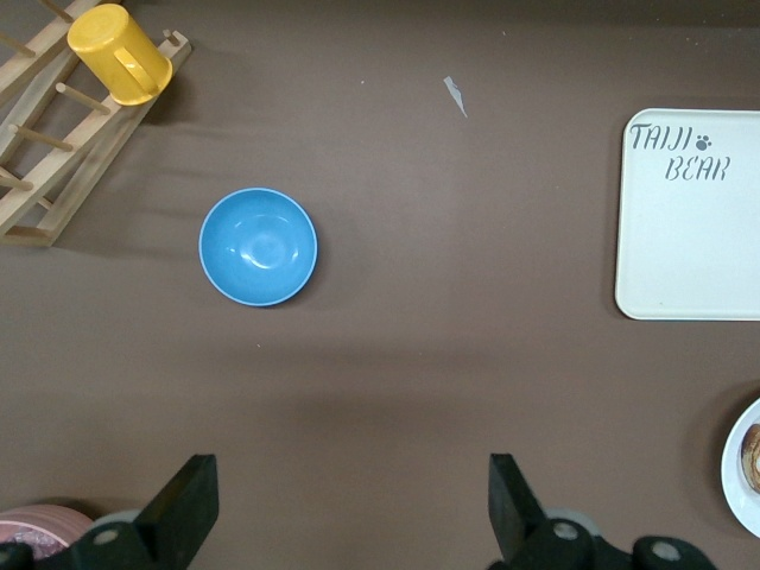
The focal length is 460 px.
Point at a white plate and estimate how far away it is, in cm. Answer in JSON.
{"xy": [690, 181], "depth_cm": 58.1}
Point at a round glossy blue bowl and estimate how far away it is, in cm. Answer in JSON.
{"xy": [257, 242], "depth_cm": 56.1}
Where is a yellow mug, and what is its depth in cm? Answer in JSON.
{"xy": [107, 38], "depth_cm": 44.0}
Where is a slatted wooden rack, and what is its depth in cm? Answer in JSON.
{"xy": [103, 135], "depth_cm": 54.3}
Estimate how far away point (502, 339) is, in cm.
59.2
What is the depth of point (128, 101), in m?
0.49
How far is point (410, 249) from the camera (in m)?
0.58
